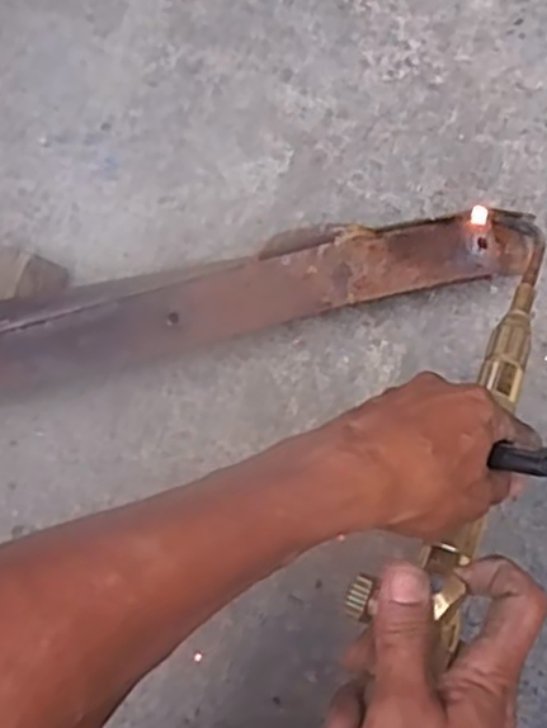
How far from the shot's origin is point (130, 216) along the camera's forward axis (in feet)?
2.343

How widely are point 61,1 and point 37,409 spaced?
0.381 metres

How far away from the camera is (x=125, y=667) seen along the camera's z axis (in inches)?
11.37

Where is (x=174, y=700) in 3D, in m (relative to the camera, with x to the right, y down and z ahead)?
(-0.065, 0.229, 0.592)

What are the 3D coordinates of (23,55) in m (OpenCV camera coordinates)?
(-0.218, -0.274, 0.773)

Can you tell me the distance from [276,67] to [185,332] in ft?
0.894

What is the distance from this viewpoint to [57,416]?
665 mm

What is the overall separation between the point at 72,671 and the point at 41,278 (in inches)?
17.35

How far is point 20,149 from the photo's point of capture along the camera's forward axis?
742 mm

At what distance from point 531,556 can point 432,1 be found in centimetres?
48.2

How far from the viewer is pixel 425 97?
2.339 ft

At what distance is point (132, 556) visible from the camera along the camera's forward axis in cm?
29.8

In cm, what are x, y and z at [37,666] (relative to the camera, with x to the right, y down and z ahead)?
(-7.1, 9.3, 27.1)

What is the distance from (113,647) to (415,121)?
544 millimetres

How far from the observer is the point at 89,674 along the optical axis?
279mm

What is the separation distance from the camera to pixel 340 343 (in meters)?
0.655

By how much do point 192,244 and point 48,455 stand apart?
0.652 feet

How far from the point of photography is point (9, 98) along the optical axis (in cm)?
76.1
